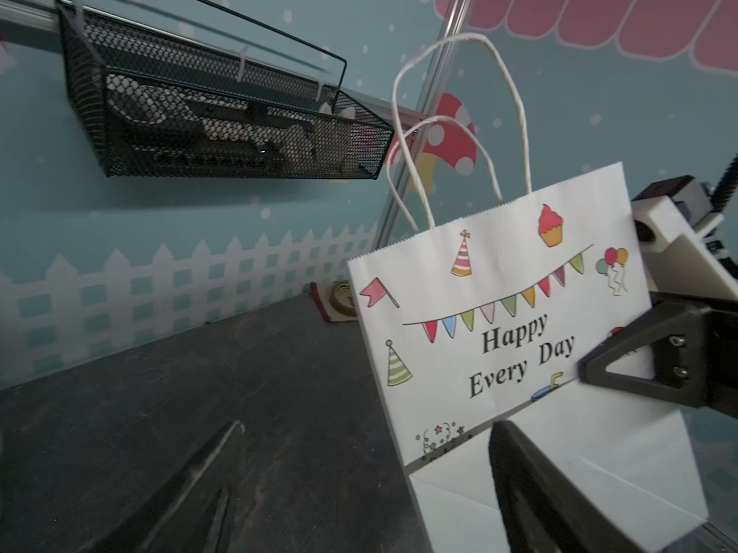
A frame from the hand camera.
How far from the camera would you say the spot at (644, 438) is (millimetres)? around 226 millimetres
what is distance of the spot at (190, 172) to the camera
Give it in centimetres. around 29.9 centimetres
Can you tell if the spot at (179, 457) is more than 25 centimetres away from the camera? yep
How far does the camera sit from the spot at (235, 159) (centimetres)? around 32.3 centimetres
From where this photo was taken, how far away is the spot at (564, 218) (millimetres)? around 207 millimetres
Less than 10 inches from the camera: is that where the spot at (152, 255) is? nope
